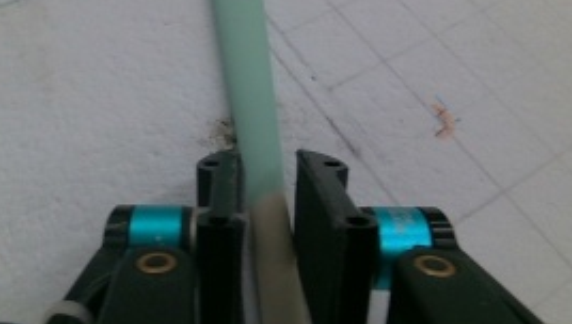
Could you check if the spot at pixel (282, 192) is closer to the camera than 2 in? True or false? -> False
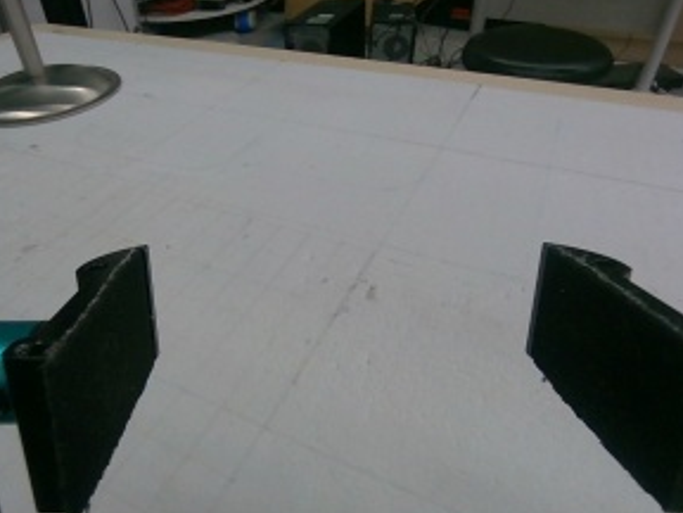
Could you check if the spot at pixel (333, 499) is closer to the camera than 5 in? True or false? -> False
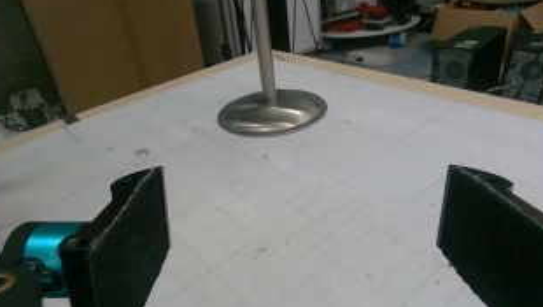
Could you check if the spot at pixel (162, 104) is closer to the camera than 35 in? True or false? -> True
